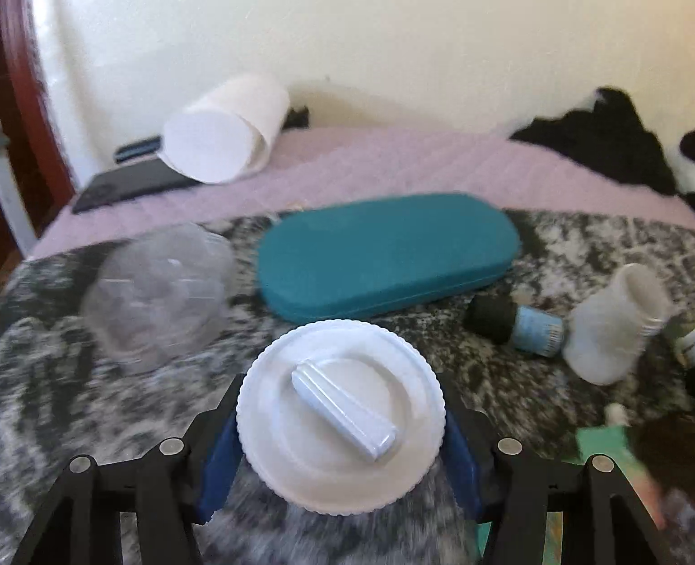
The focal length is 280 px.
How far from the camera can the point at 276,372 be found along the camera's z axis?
85mm

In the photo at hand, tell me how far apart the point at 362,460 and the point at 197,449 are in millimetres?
48

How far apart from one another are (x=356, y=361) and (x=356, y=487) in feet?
0.131

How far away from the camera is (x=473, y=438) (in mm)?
68

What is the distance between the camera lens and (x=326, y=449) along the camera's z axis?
7.2 centimetres

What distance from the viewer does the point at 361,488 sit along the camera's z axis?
65mm

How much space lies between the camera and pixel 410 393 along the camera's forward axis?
8.1 centimetres

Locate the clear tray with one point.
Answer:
(157, 297)

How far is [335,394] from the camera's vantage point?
7.8 cm

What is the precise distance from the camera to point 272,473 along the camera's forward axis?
2.66 inches

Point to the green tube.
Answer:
(602, 440)

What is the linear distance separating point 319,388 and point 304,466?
2.5 centimetres

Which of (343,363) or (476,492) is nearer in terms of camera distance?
(476,492)

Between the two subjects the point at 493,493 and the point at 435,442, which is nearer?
the point at 493,493

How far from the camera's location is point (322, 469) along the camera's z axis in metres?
0.069

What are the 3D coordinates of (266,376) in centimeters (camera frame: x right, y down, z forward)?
(-2.6, 3.0, 8.4)

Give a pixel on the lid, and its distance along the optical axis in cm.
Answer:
(340, 414), 7.5 cm

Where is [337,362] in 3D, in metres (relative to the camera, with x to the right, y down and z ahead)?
(-0.003, 0.025, 0.087)

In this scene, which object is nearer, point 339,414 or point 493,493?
point 493,493
